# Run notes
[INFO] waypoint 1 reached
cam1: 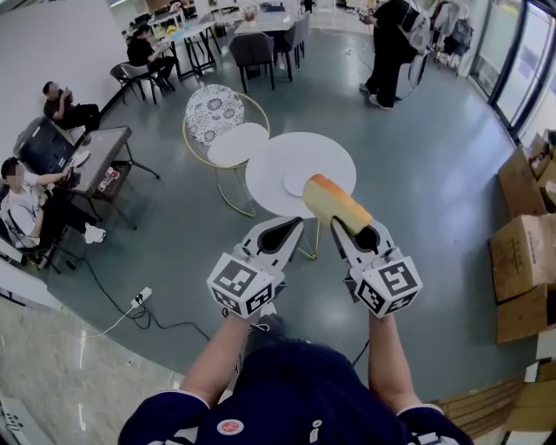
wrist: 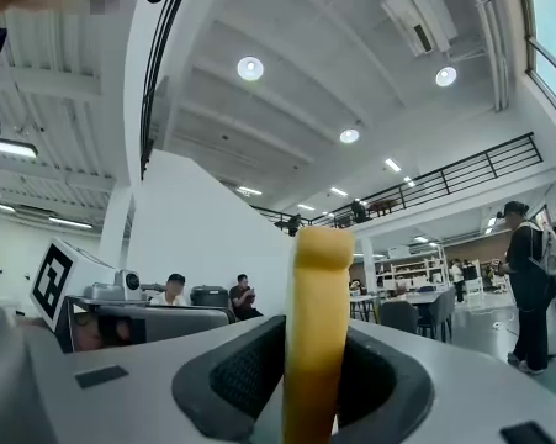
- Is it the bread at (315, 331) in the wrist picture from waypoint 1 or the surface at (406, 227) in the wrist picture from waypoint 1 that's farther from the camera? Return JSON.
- {"value": "surface at (406, 227) in the wrist picture from waypoint 1"}
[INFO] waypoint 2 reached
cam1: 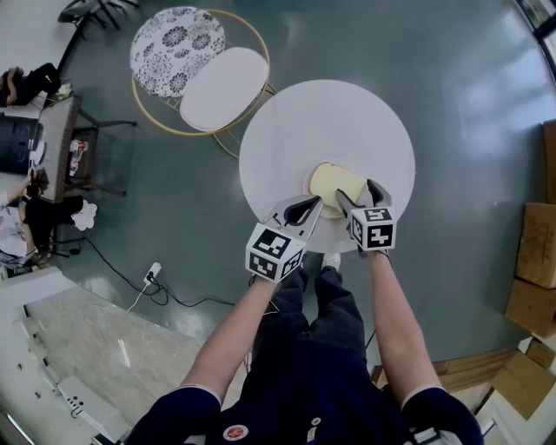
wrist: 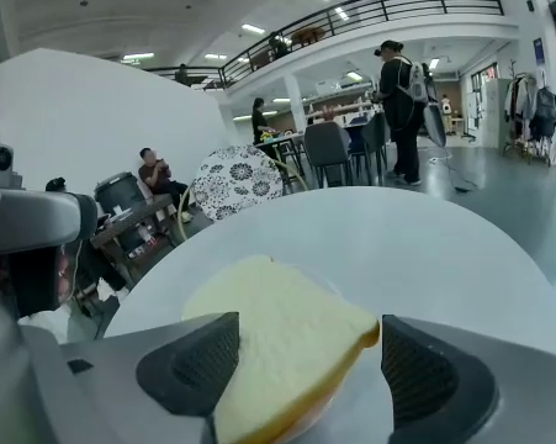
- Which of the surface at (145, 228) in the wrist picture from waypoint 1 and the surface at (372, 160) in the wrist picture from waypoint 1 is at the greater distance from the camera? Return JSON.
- {"value": "surface at (372, 160) in the wrist picture from waypoint 1"}
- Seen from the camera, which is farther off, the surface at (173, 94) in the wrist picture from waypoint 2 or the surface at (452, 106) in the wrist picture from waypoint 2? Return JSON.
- {"value": "surface at (452, 106) in the wrist picture from waypoint 2"}
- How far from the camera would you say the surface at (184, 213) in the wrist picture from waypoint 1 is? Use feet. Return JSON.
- {"value_ft": 10.5}
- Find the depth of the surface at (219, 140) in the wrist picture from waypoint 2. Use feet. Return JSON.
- {"value_ft": 12.9}
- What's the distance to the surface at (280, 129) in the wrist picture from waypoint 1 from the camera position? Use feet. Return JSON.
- {"value_ft": 17.6}
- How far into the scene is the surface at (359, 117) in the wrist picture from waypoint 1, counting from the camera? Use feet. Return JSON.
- {"value_ft": 15.6}
